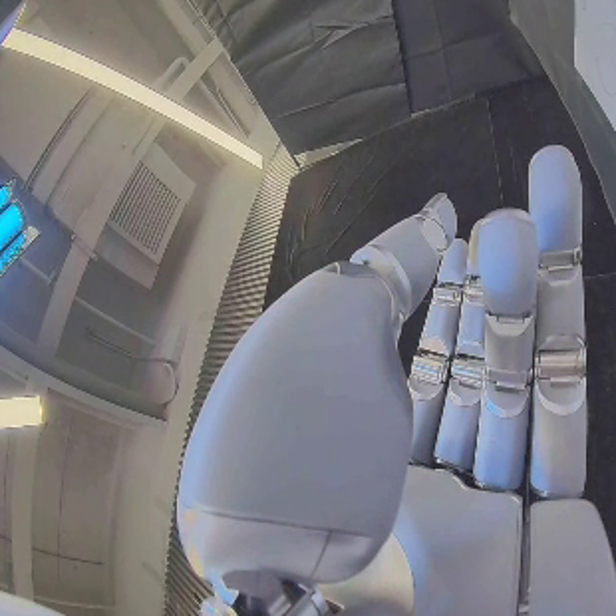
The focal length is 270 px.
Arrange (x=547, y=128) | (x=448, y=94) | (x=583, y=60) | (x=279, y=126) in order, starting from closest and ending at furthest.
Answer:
1. (x=583, y=60)
2. (x=547, y=128)
3. (x=448, y=94)
4. (x=279, y=126)

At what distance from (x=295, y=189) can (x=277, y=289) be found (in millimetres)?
507

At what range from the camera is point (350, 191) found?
1.14m

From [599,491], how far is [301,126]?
1656 mm

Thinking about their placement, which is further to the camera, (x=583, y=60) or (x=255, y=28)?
(x=255, y=28)

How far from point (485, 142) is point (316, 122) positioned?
0.84 meters

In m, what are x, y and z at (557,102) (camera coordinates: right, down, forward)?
(0.851, -0.627, 0.570)

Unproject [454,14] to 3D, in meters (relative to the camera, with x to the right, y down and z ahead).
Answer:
(0.474, -0.896, 0.668)

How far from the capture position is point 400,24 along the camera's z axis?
2.572 ft

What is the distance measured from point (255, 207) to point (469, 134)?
4.445 ft

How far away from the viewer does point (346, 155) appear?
1.26 meters

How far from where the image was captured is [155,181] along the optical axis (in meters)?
1.92

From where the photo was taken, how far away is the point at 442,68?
0.85 meters

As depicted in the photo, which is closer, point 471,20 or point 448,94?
point 471,20

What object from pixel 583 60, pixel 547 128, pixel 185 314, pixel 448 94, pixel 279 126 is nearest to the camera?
pixel 583 60

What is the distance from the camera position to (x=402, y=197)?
927 millimetres

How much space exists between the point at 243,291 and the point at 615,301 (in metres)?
1.55

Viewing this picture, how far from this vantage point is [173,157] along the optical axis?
203.4 cm

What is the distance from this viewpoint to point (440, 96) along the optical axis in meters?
0.94

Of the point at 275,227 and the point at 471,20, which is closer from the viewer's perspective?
the point at 471,20

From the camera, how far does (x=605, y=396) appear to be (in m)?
0.34

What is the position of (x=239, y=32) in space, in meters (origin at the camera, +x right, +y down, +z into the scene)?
(-0.373, -0.973, 0.985)

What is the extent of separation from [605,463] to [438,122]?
1.13 meters
